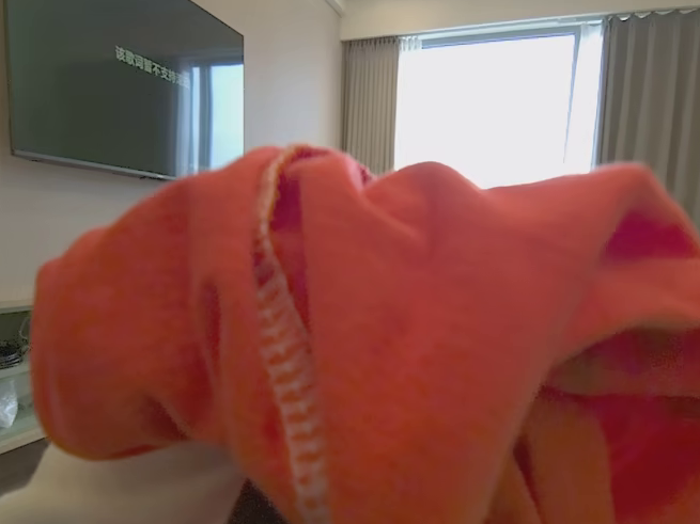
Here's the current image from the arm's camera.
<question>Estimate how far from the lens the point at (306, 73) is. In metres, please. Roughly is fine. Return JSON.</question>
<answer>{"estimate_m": 3.4}</answer>
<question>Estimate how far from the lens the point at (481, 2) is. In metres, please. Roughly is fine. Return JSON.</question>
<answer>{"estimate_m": 3.5}</answer>
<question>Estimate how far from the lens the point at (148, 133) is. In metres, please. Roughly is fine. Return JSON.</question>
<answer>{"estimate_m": 2.0}</answer>
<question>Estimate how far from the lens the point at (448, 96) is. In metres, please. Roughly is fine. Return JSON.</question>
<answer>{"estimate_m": 3.8}</answer>
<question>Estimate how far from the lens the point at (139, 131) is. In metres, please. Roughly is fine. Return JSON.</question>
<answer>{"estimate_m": 1.9}</answer>
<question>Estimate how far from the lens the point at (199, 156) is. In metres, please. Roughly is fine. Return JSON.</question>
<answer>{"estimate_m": 2.2}</answer>
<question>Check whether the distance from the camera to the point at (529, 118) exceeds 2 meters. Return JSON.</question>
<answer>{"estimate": true}</answer>
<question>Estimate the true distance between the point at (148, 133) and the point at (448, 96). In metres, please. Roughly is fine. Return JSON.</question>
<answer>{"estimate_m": 2.4}</answer>
